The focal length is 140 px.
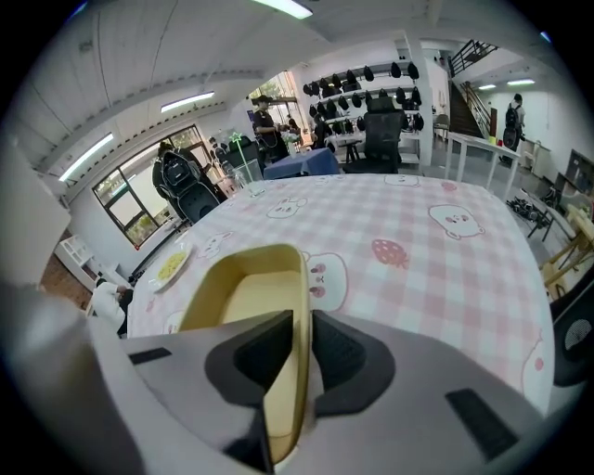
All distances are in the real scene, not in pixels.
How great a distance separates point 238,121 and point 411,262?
19.791 feet

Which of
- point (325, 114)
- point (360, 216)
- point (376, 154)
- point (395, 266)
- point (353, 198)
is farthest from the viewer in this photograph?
point (325, 114)

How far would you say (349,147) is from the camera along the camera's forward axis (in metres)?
1.449

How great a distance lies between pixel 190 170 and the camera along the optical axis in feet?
3.481

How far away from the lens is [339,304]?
5.49 inches

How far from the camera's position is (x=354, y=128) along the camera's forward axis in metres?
2.077

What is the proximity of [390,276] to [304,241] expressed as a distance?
13.7cm

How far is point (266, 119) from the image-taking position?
6.248 feet

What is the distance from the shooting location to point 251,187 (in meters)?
0.507

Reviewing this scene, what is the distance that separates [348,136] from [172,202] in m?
2.847

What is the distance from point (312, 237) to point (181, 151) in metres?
1.643

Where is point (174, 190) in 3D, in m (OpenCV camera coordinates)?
(-1.149, -0.460, 1.011)

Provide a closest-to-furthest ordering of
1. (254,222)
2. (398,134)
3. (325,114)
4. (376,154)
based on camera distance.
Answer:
(254,222), (398,134), (376,154), (325,114)

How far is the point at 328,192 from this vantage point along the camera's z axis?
341 mm

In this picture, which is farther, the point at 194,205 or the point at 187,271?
the point at 194,205

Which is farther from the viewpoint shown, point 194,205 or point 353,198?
point 194,205

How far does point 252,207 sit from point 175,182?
1217 mm

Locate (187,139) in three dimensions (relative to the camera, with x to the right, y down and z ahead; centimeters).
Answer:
(-341.0, -307.3, 304.4)

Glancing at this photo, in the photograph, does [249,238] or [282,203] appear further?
[282,203]

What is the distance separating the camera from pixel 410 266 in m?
0.138

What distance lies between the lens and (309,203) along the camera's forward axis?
0.326 meters

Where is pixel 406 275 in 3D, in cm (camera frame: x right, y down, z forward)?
(12.2, 3.9, 13.3)
